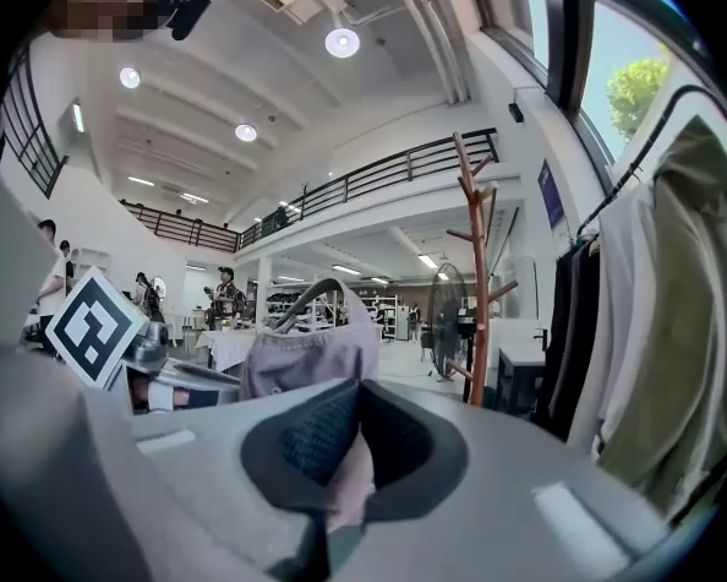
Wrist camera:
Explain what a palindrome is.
A palindrome is a word or phrase that reads the same forwards and backwards.
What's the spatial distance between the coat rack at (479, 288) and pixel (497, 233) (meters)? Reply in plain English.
About 3.71 m, straight-line.
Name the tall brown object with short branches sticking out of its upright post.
A wooden coat stand
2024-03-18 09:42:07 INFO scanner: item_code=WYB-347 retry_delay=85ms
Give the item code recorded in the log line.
WYB-347
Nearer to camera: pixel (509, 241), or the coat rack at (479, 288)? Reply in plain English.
It's the coat rack at (479, 288).
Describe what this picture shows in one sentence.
A fisheye view from a gripper shows a bright, high-ceilinged workspace with a mezzanine, hanging clothes on the right, a bag in the middle and a few people in the background.
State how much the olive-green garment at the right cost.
The photo can't show its price.
